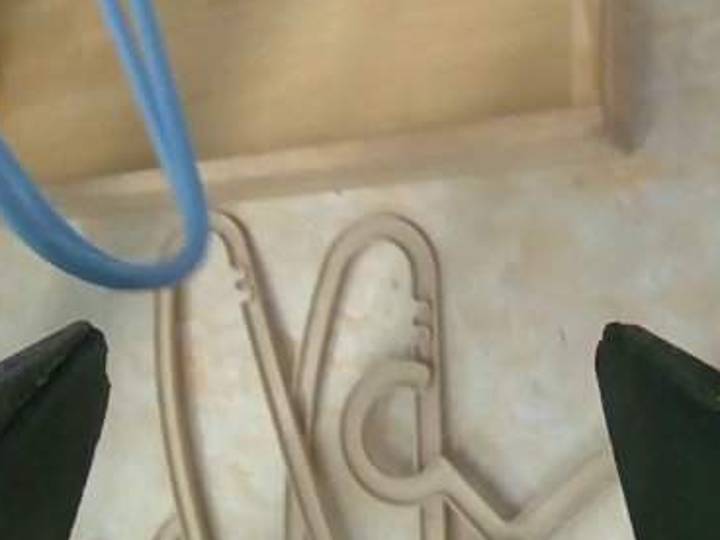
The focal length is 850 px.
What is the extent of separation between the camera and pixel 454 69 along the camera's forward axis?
49.0 centimetres

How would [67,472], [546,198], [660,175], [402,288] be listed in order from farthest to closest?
[402,288], [546,198], [660,175], [67,472]

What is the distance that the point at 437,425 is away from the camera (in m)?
0.476

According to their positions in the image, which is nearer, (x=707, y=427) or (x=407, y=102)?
(x=707, y=427)

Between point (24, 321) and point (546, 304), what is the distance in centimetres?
43.4

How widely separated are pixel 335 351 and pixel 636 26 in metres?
0.255

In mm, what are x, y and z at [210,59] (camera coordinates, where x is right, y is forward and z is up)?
(-106, 595, 149)

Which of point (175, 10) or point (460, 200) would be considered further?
point (175, 10)

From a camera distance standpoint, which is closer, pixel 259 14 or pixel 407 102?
pixel 407 102

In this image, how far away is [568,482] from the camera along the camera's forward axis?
0.435 meters

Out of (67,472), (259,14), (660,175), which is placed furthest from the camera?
(259,14)

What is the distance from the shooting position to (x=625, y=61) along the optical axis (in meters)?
0.429

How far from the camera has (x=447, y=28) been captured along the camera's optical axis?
1.625ft

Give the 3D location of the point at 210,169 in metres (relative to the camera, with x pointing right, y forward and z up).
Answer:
(-0.092, 0.523, 0.063)

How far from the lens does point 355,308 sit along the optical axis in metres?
0.518

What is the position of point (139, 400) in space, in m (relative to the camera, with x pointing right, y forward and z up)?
(-0.155, 0.607, -0.091)

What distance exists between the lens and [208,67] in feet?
1.955

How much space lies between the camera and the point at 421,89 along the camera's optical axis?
0.501 m

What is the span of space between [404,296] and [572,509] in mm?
150

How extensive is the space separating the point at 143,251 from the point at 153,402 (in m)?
0.108

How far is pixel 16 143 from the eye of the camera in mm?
702

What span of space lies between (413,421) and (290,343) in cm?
10.0

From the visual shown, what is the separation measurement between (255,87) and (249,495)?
10.54 inches
